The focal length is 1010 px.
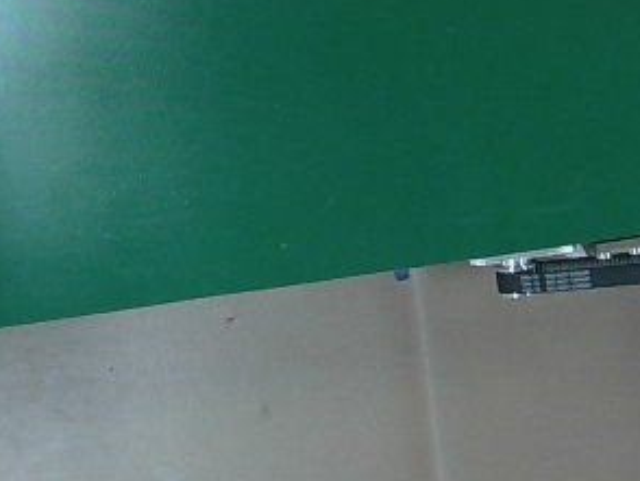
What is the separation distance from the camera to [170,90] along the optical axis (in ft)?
1.445

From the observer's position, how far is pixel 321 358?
1.756 feet

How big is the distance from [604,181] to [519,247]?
0.156 ft

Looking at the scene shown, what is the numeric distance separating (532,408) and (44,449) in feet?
0.847

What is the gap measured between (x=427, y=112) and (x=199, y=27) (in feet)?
0.347

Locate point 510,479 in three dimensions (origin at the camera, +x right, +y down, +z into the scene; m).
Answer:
(0.102, 0.128, 0.544)

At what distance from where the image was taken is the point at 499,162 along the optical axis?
440 mm

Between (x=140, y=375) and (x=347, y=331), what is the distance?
0.110m

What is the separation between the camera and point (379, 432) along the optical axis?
1.777 ft

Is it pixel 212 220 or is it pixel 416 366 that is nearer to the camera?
pixel 212 220

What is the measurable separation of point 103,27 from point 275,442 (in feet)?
0.779

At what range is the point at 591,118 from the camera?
43.5 cm

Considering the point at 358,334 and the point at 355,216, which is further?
the point at 358,334

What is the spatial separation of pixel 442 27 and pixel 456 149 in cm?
5.4

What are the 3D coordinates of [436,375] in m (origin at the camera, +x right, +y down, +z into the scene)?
(0.062, 0.071, 0.535)

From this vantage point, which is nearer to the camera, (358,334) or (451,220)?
(451,220)

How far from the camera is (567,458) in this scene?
1.774 feet

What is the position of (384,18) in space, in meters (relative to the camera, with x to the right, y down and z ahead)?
(0.028, -0.096, 0.431)

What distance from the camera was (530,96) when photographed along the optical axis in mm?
435

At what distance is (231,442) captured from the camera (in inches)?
21.48

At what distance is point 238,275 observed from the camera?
45.3 cm
